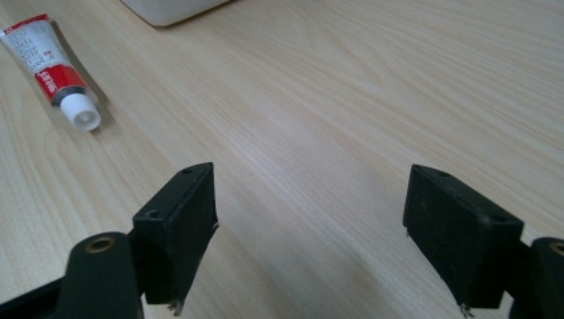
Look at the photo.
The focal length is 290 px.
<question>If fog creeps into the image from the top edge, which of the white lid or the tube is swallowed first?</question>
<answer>The tube</answer>
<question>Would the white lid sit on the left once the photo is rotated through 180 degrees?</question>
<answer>No</answer>
